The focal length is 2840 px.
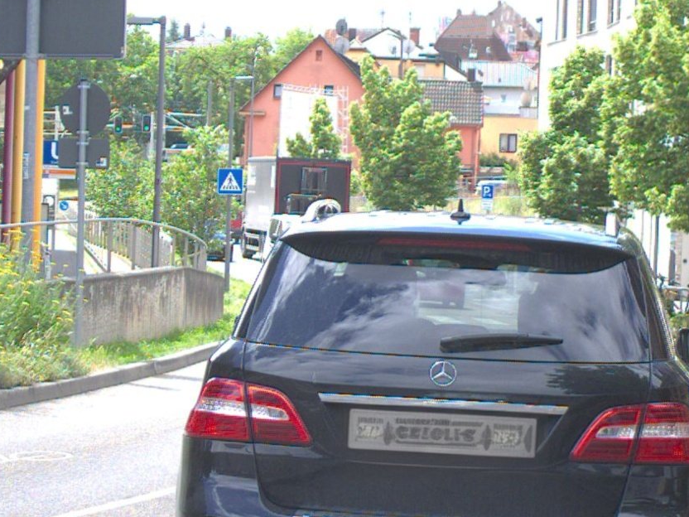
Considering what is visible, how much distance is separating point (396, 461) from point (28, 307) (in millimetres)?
16075

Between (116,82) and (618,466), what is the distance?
21.8 m

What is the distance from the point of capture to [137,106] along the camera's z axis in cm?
3085

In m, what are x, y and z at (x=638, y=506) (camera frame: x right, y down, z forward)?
(0.95, 0.80, 9.27)

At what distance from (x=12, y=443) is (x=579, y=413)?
40.1 ft

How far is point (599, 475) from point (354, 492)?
0.81 m

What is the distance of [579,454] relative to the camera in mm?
9189

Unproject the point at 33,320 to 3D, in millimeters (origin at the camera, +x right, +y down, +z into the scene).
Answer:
(-2772, 544, 25190)

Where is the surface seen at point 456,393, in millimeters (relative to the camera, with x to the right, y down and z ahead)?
(366, 438, 9275)

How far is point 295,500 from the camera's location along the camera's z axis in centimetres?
937

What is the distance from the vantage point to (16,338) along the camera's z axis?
25.4 metres

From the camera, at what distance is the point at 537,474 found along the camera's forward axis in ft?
30.3

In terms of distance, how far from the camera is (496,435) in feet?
30.5

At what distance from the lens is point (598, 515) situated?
9.24m

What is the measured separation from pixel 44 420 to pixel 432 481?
14.6 metres

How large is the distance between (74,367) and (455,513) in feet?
58.7

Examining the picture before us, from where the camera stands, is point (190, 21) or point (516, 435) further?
point (190, 21)

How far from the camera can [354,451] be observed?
30.4 ft

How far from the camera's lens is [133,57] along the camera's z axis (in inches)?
1318
